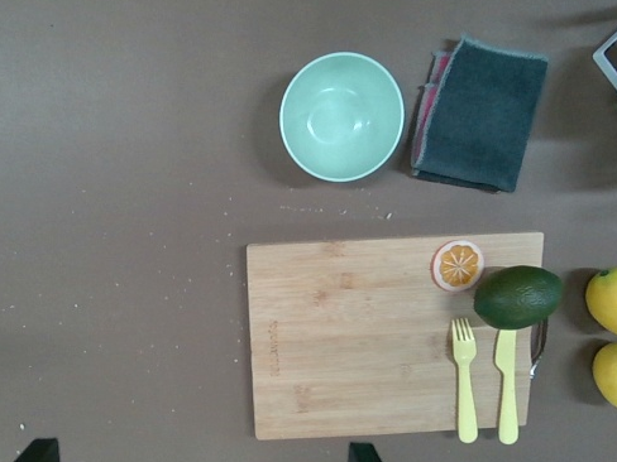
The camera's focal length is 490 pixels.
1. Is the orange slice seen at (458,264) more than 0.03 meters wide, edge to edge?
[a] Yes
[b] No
a
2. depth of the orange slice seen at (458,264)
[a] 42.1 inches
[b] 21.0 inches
b
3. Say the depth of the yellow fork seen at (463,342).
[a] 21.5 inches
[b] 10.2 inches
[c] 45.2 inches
a
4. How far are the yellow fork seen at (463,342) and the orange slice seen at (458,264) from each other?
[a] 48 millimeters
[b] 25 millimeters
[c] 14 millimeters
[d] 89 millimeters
d
